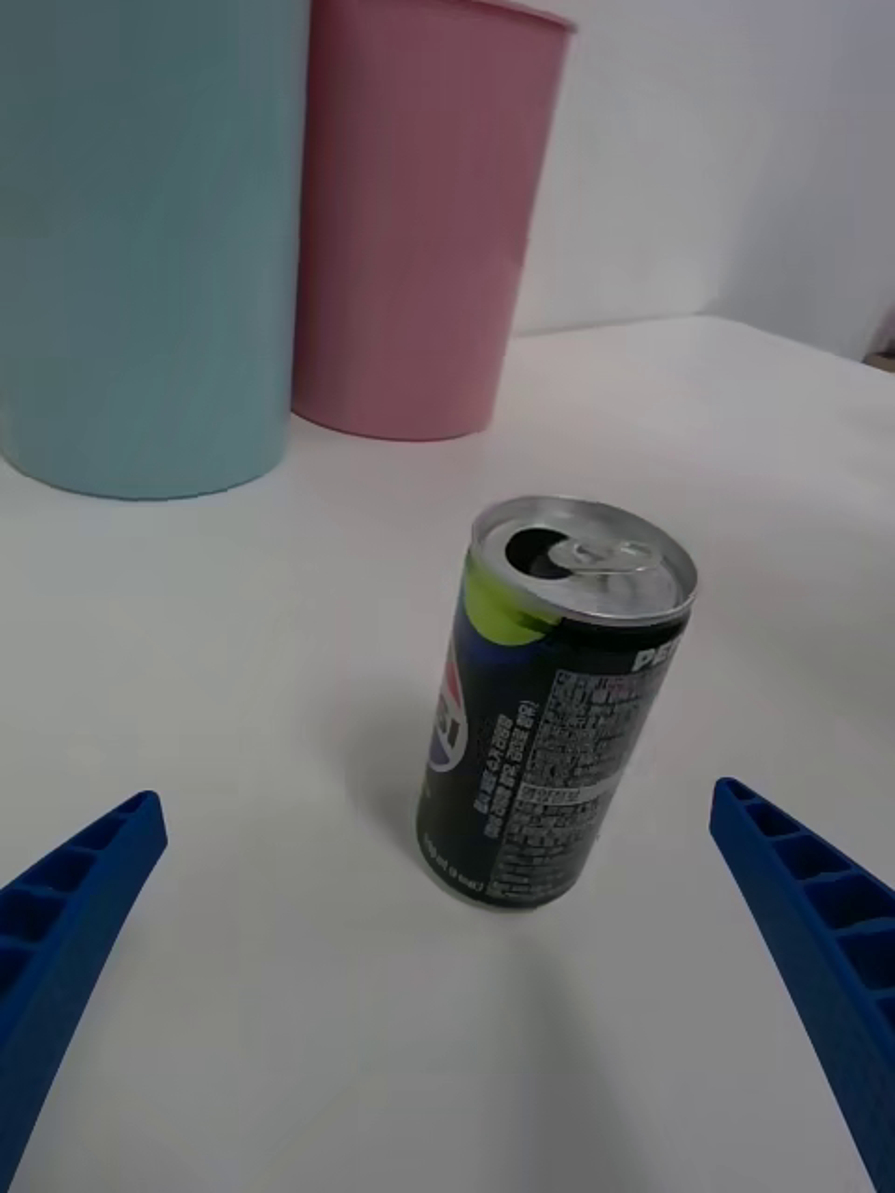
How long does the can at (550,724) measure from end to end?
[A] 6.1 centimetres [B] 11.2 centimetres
B
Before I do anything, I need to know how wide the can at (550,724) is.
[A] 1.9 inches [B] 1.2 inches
A
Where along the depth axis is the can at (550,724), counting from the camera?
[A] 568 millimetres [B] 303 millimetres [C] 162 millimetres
C
